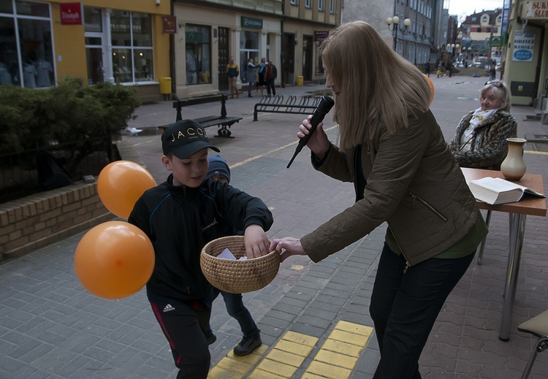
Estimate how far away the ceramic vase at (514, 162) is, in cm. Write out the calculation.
Opposite edges: (513, 137), (513, 181)
Real size ≈ 33.4 cm
Apparent size = 181 - 137 = 44 px
Focal length ≈ 490 px
Depth = focal length · real size / apparent size = 490 · 33.4 / 44 = 372.0 cm
